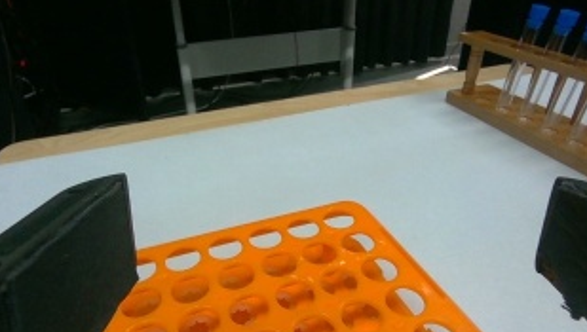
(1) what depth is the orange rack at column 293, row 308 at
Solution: 18.8 cm
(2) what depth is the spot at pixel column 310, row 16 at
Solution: 222.7 cm
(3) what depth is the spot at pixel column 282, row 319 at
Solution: 17.9 cm
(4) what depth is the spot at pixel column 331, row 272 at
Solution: 20.5 cm
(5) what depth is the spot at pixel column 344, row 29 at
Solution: 187.8 cm
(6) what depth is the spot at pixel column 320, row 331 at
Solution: 17.8 cm
